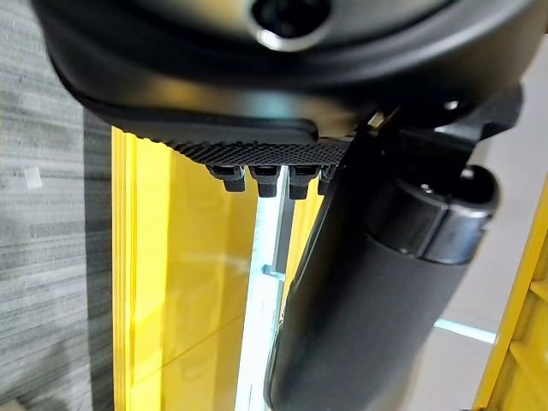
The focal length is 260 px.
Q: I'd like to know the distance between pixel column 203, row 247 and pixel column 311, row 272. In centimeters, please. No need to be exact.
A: ~64 cm
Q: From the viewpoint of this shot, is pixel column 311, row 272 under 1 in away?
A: nope
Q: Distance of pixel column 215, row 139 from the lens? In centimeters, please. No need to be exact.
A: ~7 cm
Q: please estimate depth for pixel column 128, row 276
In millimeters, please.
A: ~501 mm
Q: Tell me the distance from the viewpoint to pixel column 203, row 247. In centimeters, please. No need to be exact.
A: ~66 cm
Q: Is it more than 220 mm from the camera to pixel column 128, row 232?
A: yep
